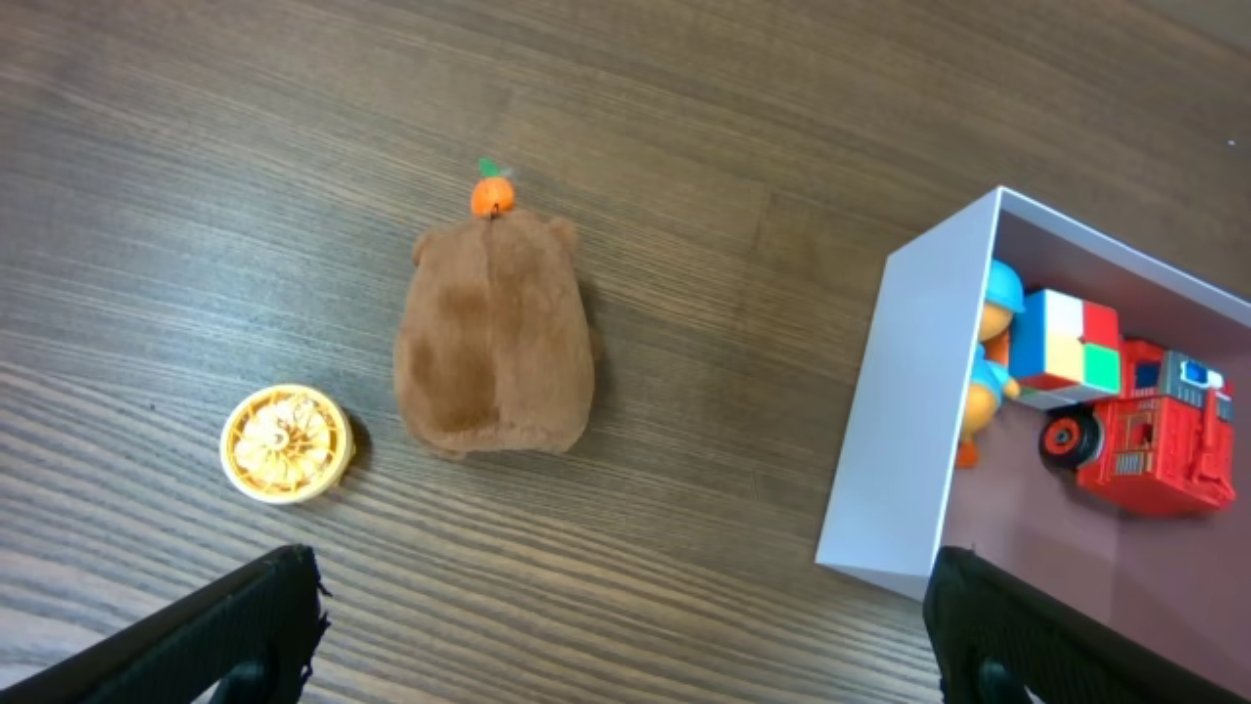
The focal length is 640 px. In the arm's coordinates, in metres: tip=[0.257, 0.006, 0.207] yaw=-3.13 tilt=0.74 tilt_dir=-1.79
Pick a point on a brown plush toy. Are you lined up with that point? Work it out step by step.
Brown plush toy: at (493, 341)
Spot straight below the gripper: (527, 540)
Offset right in the image ≈ -0.021 m
Offset up in the image ≈ 0.075 m
Image right, in the arm's axes = (cos(yaw), sin(yaw)) = (cos(-3.13), sin(-3.13)) = (-1.000, -0.012)
Image up, in the arm's axes = (-sin(yaw), cos(yaw)) = (0.012, -1.000)
Move = offset right * image right + offset up * image up = -0.021 * (-1.000, -0.012) + 0.075 * (0.012, -1.000) = (0.022, -0.075) m
Target = tip + move = (0.257, 0.006) + (0.022, -0.075) = (0.279, -0.069) m
Length of the move = sqrt(0.022^2 + (-0.075)^2) = 0.078 m
Lined up (within 0.02 m)? 0.078 >= 0.02, so no
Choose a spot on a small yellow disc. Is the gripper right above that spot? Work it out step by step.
Small yellow disc: at (288, 448)
Spot straight below the gripper: (527, 540)
Offset right in the image ≈ -0.105 m
Offset up in the image ≈ 0.037 m
Image right, in the arm's axes = (cos(yaw), sin(yaw)) = (cos(-3.13), sin(-3.13)) = (-1.000, -0.012)
Image up, in the arm's axes = (-sin(yaw), cos(yaw)) = (0.012, -1.000)
Move = offset right * image right + offset up * image up = -0.105 * (-1.000, -0.012) + 0.037 * (0.012, -1.000) = (0.105, -0.036) m
Target = tip + move = (0.257, 0.006) + (0.105, -0.036) = (0.362, -0.030) m
Length of the move = sqrt(0.105^2 + (-0.036)^2) = 0.111 m
Lined up (within 0.02 m)? 0.111 >= 0.02, so no
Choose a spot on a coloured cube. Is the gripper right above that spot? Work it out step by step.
Coloured cube: at (1066, 329)
Spot straight below the gripper: (527, 540)
Offset right in the image ≈ 0.276 m
Offset up in the image ≈ 0.110 m
Image right, in the arm's axes = (cos(yaw), sin(yaw)) = (cos(-3.13), sin(-3.13)) = (-1.000, -0.012)
Image up, in the arm's axes = (-sin(yaw), cos(yaw)) = (0.012, -1.000)
Move = offset right * image right + offset up * image up = 0.276 * (-1.000, -0.012) + 0.110 * (0.012, -1.000) = (-0.275, -0.113) m
Target = tip + move = (0.257, 0.006) + (-0.275, -0.113) = (-0.018, -0.107) m
Length of the move = sqrt((-0.275)^2 + (-0.113)^2) = 0.297 m
Lined up (within 0.02 m)? 0.297 >= 0.02, so no
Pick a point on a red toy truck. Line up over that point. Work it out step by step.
Red toy truck: at (1144, 440)
Spot straight below the gripper: (527, 540)
Offset right in the image ≈ 0.308 m
Offset up in the image ≈ 0.050 m
Image right, in the arm's axes = (cos(yaw), sin(yaw)) = (cos(-3.13), sin(-3.13)) = (-1.000, -0.012)
Image up, in the arm's axes = (-sin(yaw), cos(yaw)) = (0.012, -1.000)
Move = offset right * image right + offset up * image up = 0.308 * (-1.000, -0.012) + 0.050 * (0.012, -1.000) = (-0.307, -0.054) m
Target = tip + move = (0.257, 0.006) + (-0.307, -0.054) = (-0.050, -0.048) m
Length of the move = sqrt((-0.307)^2 + (-0.054)^2) = 0.312 m
Lined up before the move (within 0.02 m)? 0.312 >= 0.02, so no
